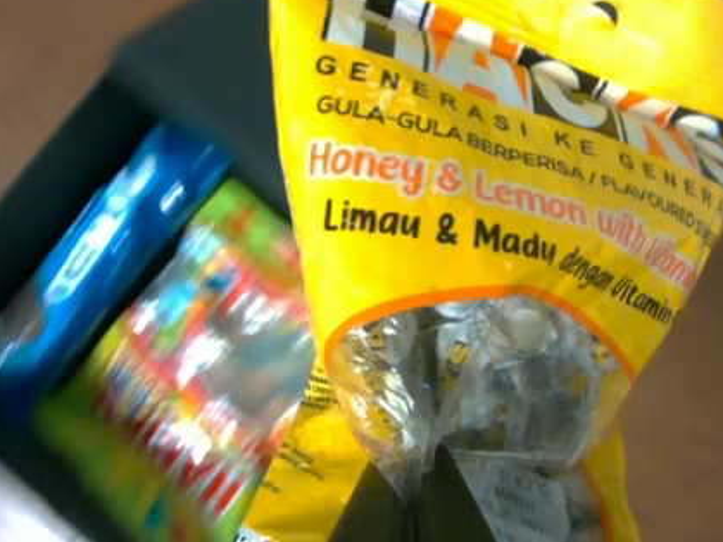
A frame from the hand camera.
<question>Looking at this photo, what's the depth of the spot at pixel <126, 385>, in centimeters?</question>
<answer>32.0 centimeters.</answer>
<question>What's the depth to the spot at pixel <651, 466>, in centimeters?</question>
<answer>Its depth is about 31.0 centimeters.</answer>
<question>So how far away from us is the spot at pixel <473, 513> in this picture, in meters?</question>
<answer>That's 0.071 meters.</answer>
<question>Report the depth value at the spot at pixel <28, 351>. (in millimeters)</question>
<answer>It's 300 millimeters away.</answer>
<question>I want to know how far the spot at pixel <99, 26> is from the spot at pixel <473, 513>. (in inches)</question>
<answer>roughly 15.2 inches</answer>
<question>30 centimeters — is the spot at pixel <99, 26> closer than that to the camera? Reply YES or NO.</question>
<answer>NO</answer>
